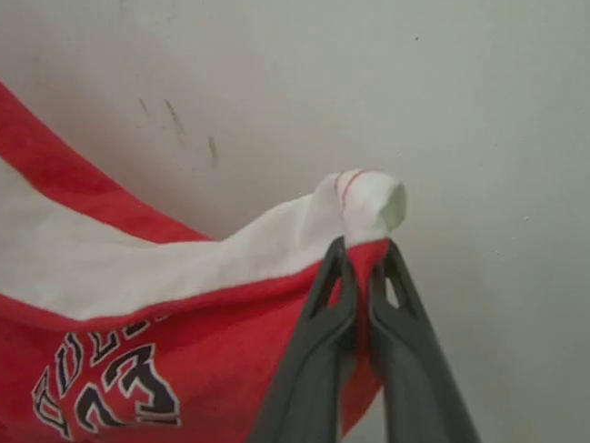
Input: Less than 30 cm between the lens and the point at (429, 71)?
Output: Yes
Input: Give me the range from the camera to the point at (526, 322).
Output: 20.2 cm, roughly.
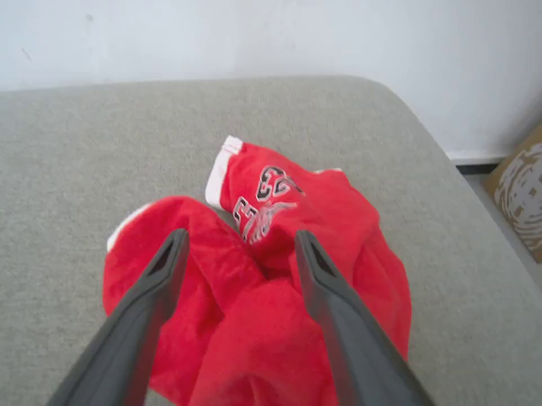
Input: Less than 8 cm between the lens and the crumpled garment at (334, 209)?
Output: No
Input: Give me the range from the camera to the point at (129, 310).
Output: 6.8 cm, roughly.
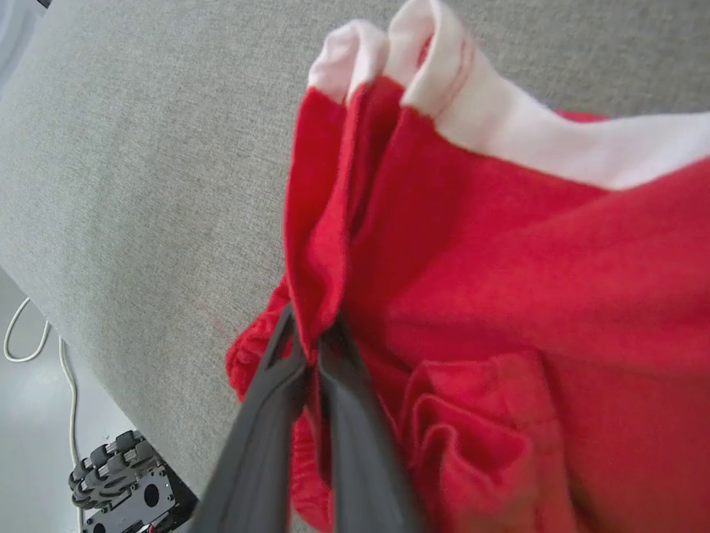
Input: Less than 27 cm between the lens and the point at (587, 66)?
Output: Yes
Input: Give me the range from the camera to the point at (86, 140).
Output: 22.5 cm, roughly.
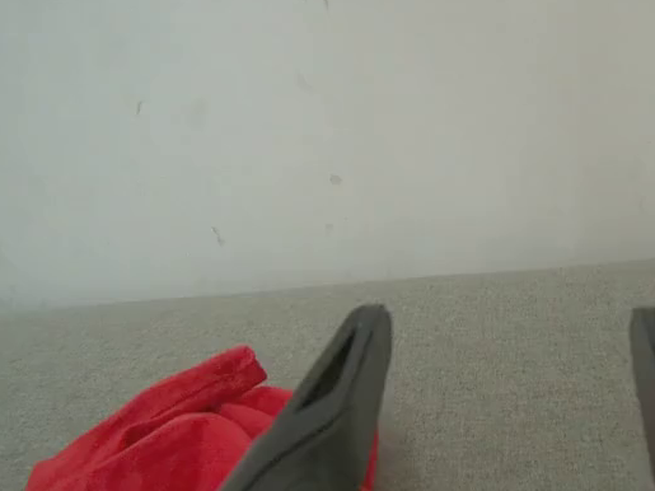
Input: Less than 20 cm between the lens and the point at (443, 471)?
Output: No
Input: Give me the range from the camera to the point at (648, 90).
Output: 47.1 cm, roughly.
